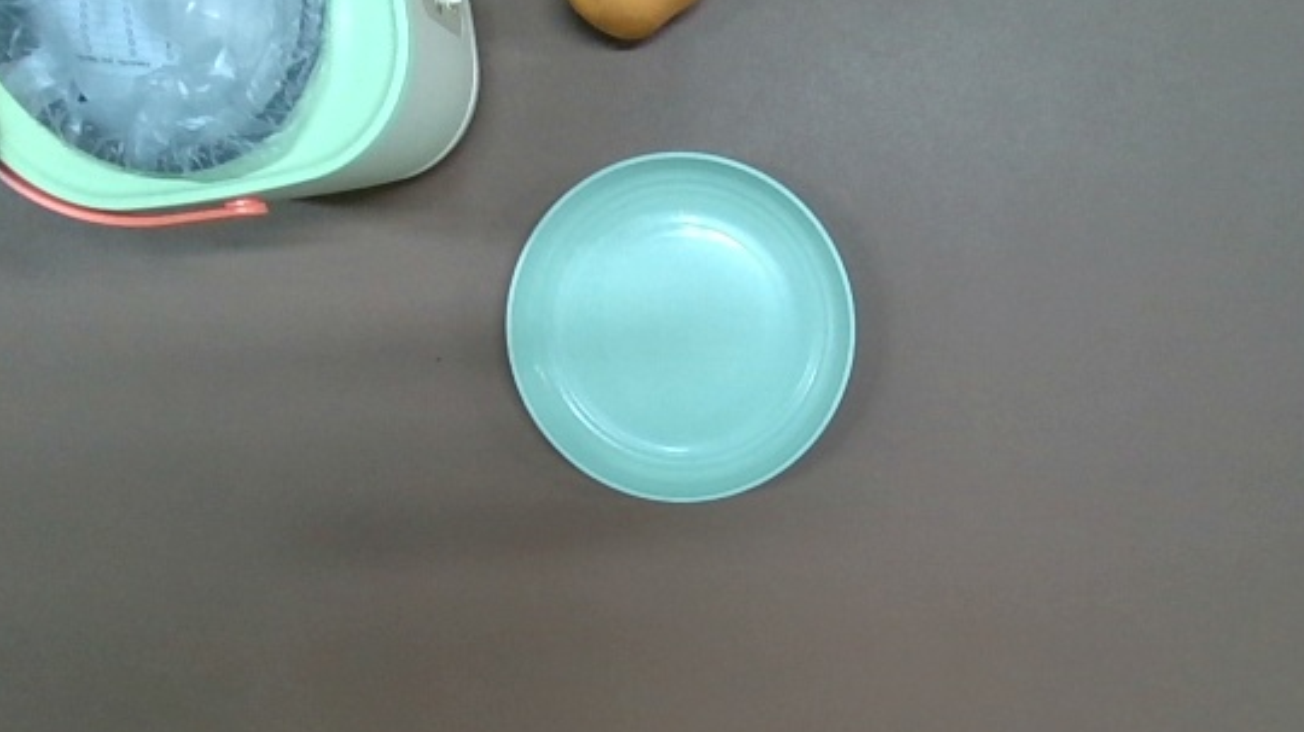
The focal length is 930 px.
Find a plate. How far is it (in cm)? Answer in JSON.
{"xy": [684, 332], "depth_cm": 54.3}
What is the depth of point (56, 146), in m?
0.352
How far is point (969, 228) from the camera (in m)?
0.531
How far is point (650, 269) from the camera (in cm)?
53.2
